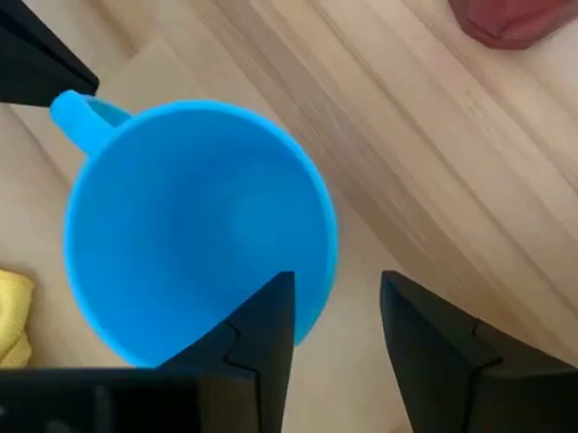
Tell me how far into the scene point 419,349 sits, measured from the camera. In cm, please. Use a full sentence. The estimated depth of point 419,349 from the camera is 7.9 cm.
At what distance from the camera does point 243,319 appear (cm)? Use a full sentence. From where the picture was taken, point 243,319 is about 7.5 cm away.
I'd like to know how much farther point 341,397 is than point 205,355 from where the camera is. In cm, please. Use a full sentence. With point 205,355 set to zero depth, point 341,397 sits at 14.1 cm.
